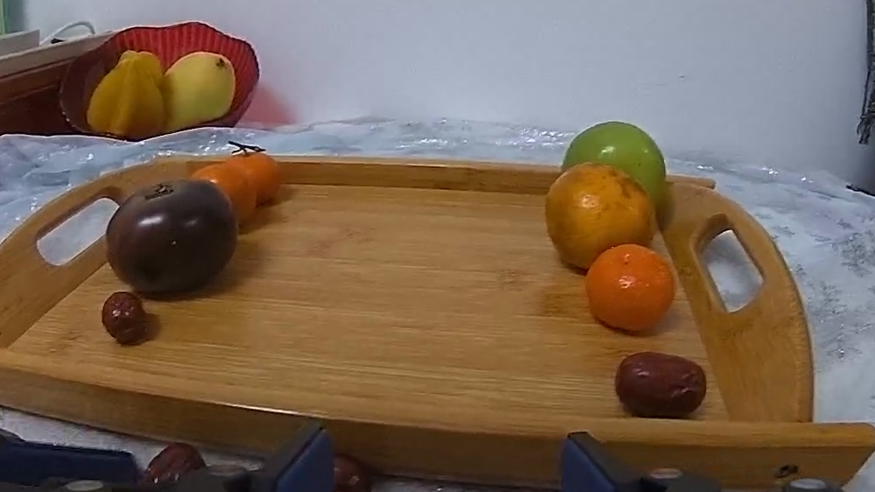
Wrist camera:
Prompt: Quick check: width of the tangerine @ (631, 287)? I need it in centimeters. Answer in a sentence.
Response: Width-wise, the tangerine @ (631, 287) comes in at 3.6 centimeters.

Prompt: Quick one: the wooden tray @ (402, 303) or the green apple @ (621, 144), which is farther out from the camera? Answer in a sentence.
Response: For the green apple @ (621, 144) versus the wooden tray @ (402, 303), the deeper object is the green apple.

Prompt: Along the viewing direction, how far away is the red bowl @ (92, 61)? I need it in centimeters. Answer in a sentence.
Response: The camera sees the red bowl @ (92, 61) at a depth of 61.0 centimeters.

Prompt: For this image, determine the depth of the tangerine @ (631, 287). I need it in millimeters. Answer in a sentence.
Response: The tangerine @ (631, 287) appears at a camera distance of 247 millimeters.

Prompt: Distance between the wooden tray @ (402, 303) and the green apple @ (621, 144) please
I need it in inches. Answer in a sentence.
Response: distance from the wooden tray @ (402, 303) to the green apple @ (621, 144) is roughly 5.6 inches

